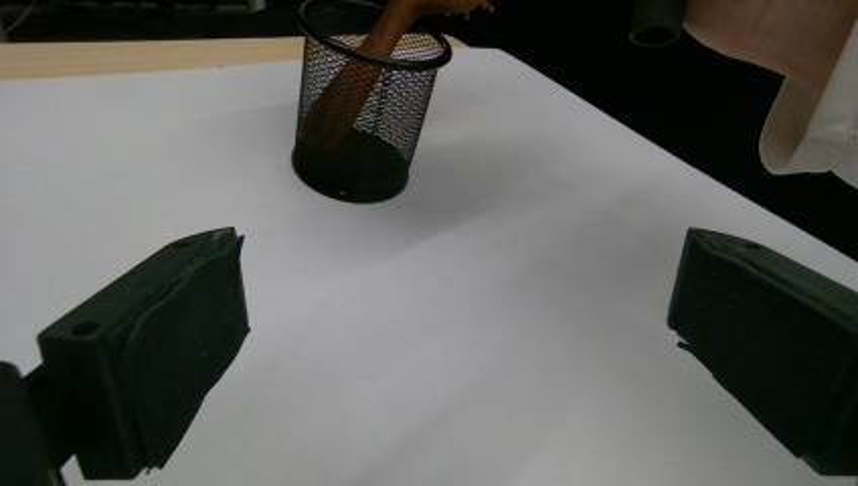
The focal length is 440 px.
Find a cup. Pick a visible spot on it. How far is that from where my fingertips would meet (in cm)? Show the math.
Where the fingertips would meet: pixel (466, 272), depth ≈ 11.4 cm
Cup: pixel (365, 90), depth ≈ 23.8 cm
Ahead = object depth - fingertip depth = 23.8 - 11.4 = 12.4 cm
Right of the fingertips ≈ -4.4 cm
Down from the fingertips ≈ -9.1 cm
Total distance = √(ahead² + right² + down²) = √(12.4² + (-4.4)² + (-9.1)²) = 16.0 cm
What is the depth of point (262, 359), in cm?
19.5
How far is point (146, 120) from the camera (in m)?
0.29
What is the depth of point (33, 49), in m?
0.35
